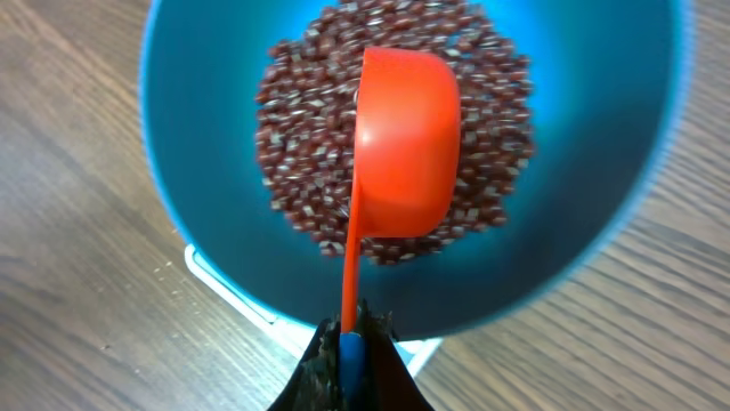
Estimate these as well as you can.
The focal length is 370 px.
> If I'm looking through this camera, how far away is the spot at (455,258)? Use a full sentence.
The spot at (455,258) has a depth from the camera of 150 mm.
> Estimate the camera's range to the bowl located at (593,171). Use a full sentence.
From the viewpoint of this photo, the bowl located at (593,171) is 118 mm away.
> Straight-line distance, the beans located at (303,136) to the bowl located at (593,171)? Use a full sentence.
The bowl located at (593,171) lies at a distance from the beans located at (303,136) of about 111 mm.
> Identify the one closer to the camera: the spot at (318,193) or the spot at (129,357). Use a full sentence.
The nearer to the camera, of the spot at (318,193) and the spot at (129,357), is the spot at (318,193).
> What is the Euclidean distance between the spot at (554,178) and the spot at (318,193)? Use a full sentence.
Between the spot at (554,178) and the spot at (318,193), the distance is 94 mm.
